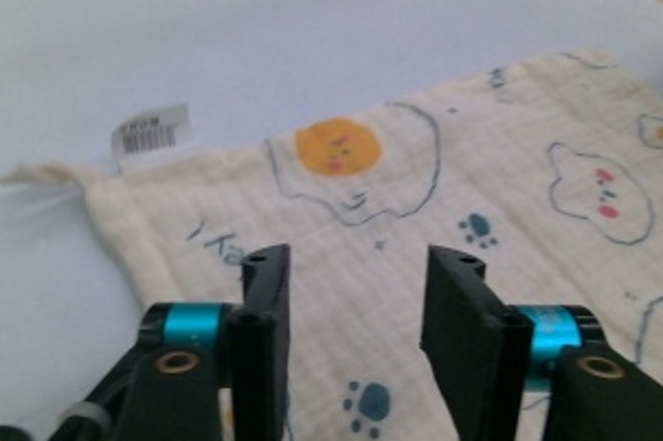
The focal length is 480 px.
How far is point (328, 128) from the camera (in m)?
0.21
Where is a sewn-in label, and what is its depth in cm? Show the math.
Location: (150, 132)
Edges: (115, 155), (188, 118)
Span in the image = sqrt((188 - 115)^2 + (155 - 118)^2) = 82 px
True span: about 3.3 cm
Distance from the camera = focal length * true span / span in the image = 480 * 3.3 / 82 = 19.3 cm
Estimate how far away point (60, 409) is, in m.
0.13
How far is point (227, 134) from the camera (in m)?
0.19
